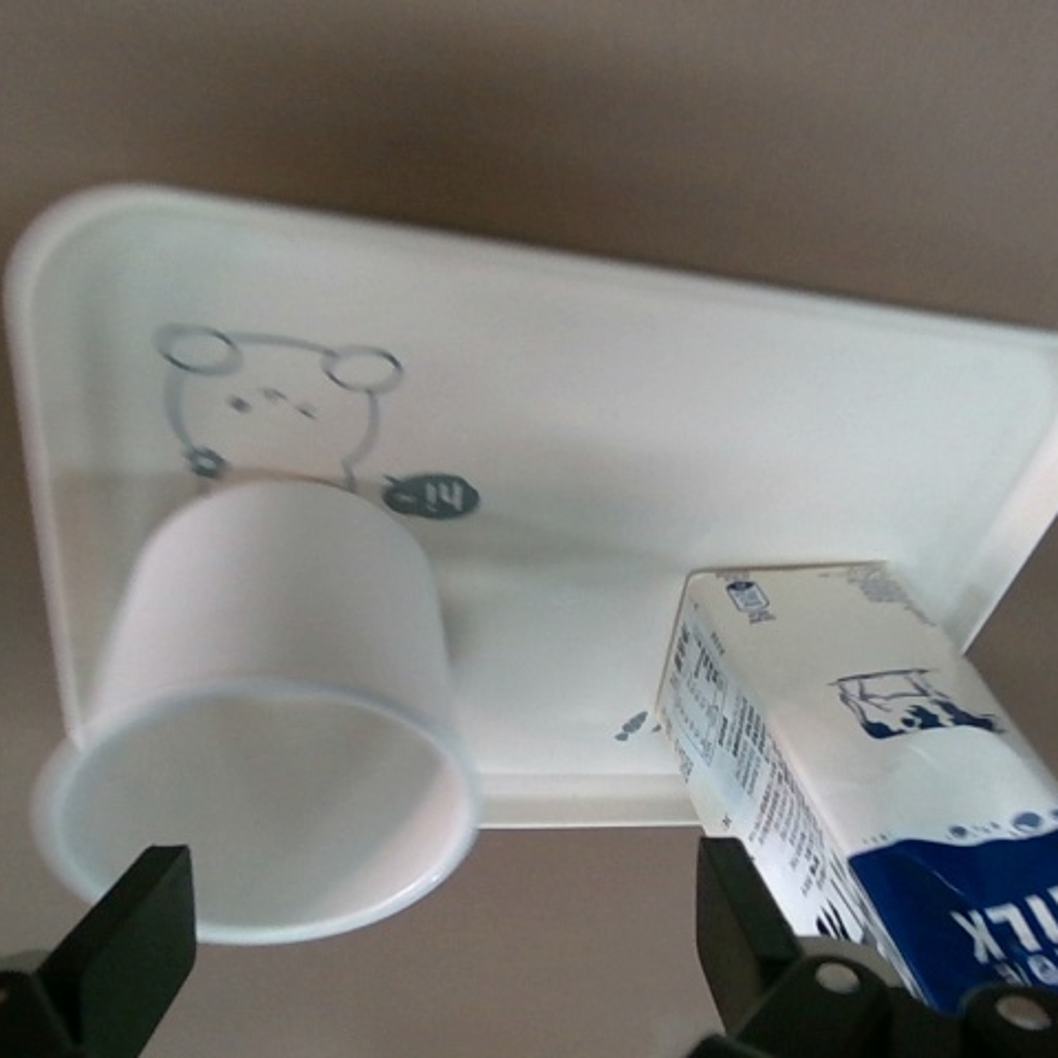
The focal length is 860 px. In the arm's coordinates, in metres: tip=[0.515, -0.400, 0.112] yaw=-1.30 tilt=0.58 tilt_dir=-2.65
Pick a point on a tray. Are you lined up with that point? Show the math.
Tray: pixel (675, 422)
Spot straight below the gripper: (413, 514)
Offset right in the image ≈ 0.078 m
Offset up in the image ≈ 0.024 m
Image right, in the arm's axes = (cos(yaw), sin(yaw)) = (cos(-1.30), sin(-1.30)) = (0.267, -0.964)
Image up, in the arm's axes = (-sin(yaw), cos(yaw)) = (0.964, 0.267)
Move = offset right * image right + offset up * image up = 0.078 * (0.267, -0.964) + 0.024 * (0.964, 0.267) = (0.044, -0.069) m
Target = tip + move = (0.515, -0.400) + (0.044, -0.069) = (0.559, -0.469) m
Length of the move = sqrt(0.044^2 + (-0.069)^2) = 0.082 m
Lined up (within 0.02 m)? 0.082 >= 0.02, so no
